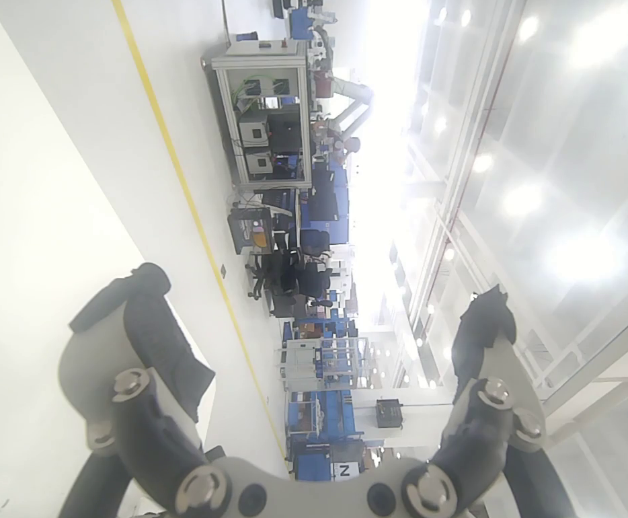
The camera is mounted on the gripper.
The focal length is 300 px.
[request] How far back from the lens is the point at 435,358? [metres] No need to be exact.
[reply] 7.7
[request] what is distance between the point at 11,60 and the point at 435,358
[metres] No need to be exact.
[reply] 8.7
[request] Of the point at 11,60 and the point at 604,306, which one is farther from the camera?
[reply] point at 604,306
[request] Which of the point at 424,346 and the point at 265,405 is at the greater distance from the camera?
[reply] point at 424,346
